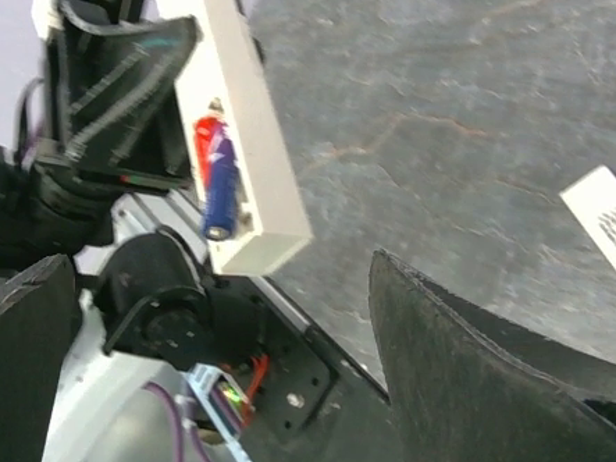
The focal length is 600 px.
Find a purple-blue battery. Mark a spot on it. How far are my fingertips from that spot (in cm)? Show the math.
Where the fingertips would meet: at (219, 268), depth ≈ 14.9 cm
Purple-blue battery: at (221, 152), depth ≈ 19.7 cm
Ahead = object depth − fingertip depth = 19.7 − 14.9 = 4.8 cm
Right of the fingertips ≈ 0.0 cm
Down from the fingertips ≈ -3.2 cm
Distance = √(ahead² + right² + down²) = √(4.8² + 0.0² + (-3.2)²) = 5.8 cm
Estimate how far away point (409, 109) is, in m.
0.461
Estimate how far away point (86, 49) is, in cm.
28.9
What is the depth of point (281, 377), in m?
0.467
